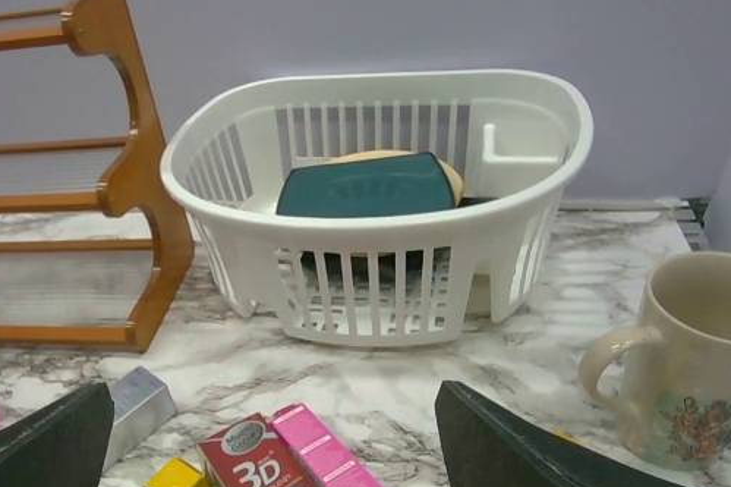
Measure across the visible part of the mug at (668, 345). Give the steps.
Physical size ≈ 15.2 cm
Edge pixels: (668, 258), (668, 467)
Size in pixels = 467 − 258 = 209 px
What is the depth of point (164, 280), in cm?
63.8
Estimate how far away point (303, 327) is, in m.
0.55
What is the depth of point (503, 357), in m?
0.53
